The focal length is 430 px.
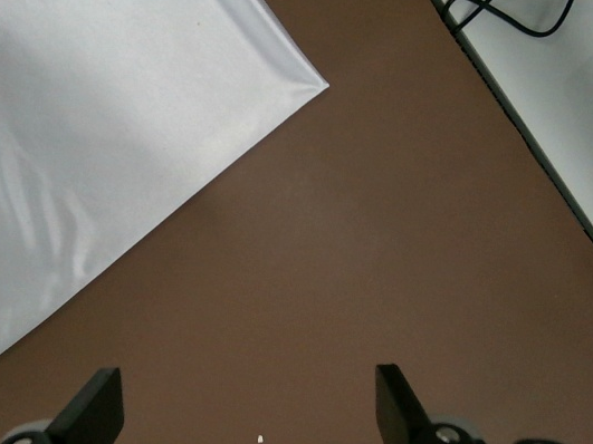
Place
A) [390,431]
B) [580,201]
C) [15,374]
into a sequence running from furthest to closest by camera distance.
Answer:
1. [580,201]
2. [15,374]
3. [390,431]

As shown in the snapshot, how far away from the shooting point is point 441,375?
0.604 metres

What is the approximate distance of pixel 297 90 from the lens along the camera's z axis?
517 millimetres

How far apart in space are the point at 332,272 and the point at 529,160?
0.305 m

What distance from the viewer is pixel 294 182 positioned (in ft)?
1.750

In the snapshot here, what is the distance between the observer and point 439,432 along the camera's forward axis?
108 mm

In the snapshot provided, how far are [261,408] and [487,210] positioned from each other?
397 mm

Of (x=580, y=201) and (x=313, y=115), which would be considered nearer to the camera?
(x=313, y=115)

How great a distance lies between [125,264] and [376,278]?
1.035 feet

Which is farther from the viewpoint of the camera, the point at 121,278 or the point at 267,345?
the point at 267,345

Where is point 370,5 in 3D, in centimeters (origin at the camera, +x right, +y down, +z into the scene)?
(8.9, -26.3, 52.1)

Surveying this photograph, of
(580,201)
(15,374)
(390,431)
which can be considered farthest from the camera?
(580,201)

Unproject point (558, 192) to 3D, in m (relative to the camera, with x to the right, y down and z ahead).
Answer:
(0.358, -0.041, 0.600)

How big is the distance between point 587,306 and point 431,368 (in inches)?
9.69

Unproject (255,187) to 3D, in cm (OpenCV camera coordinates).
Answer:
(-5.1, -4.2, 52.6)

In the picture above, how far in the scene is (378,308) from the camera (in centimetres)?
57.5

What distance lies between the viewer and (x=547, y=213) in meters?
0.600

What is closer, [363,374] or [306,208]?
[306,208]

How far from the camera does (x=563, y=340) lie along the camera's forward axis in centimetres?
63.0

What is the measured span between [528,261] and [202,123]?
0.473m

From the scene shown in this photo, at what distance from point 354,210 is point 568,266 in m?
0.323

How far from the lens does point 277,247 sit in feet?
1.773

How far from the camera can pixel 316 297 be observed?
0.558 metres
